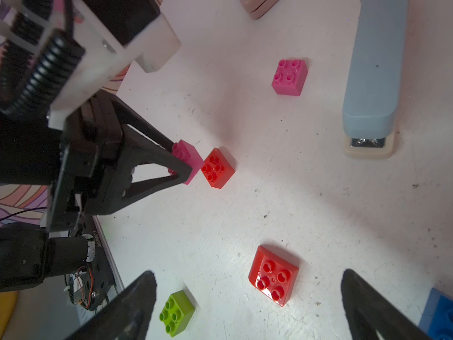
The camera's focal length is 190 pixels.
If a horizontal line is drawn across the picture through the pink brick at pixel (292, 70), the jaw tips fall below it.
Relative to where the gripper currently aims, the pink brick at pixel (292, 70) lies 4.7 cm to the right and 8.6 cm up.
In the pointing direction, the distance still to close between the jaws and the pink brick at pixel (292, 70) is 19.0 cm.
